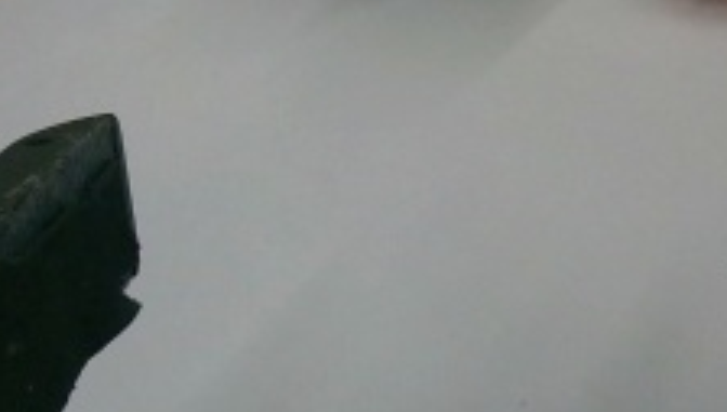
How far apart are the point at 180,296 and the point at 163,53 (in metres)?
0.147

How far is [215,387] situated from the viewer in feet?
0.566

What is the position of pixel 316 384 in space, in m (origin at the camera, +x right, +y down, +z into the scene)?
(-0.011, 0.041, 0.166)

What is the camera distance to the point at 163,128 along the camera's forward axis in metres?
0.263

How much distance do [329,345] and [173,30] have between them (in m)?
0.204

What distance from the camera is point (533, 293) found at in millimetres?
171

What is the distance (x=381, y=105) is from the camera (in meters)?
0.243

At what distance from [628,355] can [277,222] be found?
105 millimetres

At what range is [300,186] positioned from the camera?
22.1 cm

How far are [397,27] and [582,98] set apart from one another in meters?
0.089

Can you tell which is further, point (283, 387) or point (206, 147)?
point (206, 147)

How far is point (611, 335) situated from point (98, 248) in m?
0.115

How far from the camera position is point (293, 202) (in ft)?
0.709

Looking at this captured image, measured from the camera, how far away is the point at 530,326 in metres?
0.165

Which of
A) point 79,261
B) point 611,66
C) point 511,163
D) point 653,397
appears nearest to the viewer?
point 79,261

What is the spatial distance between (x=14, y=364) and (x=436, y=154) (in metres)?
0.159

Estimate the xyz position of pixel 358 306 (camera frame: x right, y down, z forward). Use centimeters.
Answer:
(-0.1, 2.5, 18.1)

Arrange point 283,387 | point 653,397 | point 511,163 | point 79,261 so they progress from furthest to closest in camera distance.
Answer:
1. point 511,163
2. point 283,387
3. point 653,397
4. point 79,261

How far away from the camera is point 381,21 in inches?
11.26

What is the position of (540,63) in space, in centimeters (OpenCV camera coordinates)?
(6.1, -5.0, 24.0)

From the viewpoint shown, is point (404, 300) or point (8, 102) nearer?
point (404, 300)

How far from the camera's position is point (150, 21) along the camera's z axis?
0.337 meters

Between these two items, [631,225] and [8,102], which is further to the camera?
[8,102]
